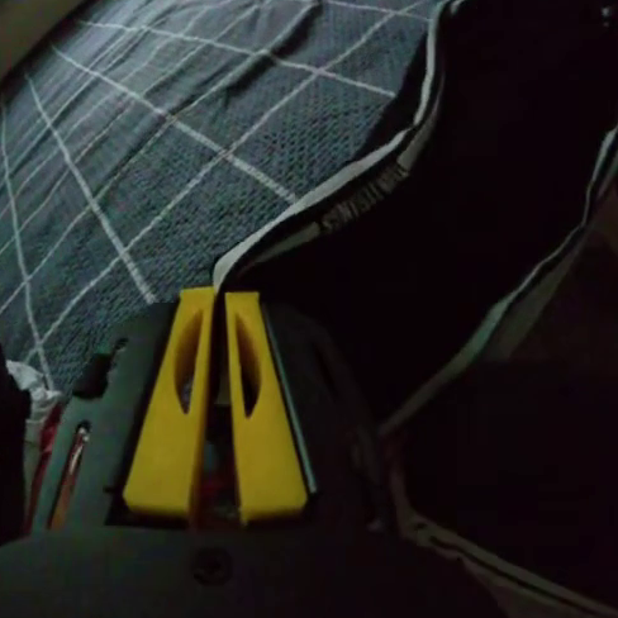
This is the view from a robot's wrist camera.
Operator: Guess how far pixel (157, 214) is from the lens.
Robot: The camera is 52.9 centimeters from pixel (157, 214).
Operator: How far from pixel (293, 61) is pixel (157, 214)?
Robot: About 39.0 centimeters, straight-line.
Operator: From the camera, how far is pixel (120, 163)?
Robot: Maybe 62.1 centimeters.
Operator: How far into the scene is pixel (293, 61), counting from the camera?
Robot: Roughly 58.2 centimeters.
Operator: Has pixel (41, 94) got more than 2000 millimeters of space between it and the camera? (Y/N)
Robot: N
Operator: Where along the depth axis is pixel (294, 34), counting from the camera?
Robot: Around 61.9 centimeters.
